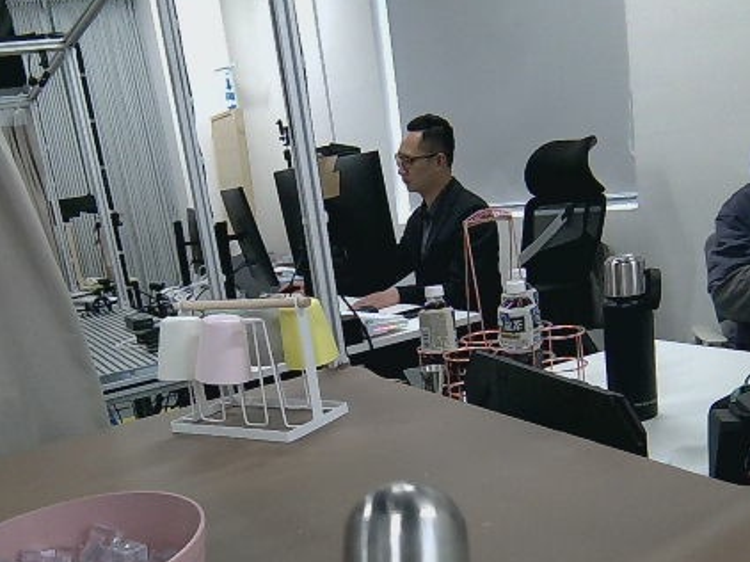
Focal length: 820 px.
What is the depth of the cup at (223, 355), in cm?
108.5
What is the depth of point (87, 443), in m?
1.199
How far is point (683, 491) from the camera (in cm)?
72.9
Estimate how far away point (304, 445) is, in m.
1.030
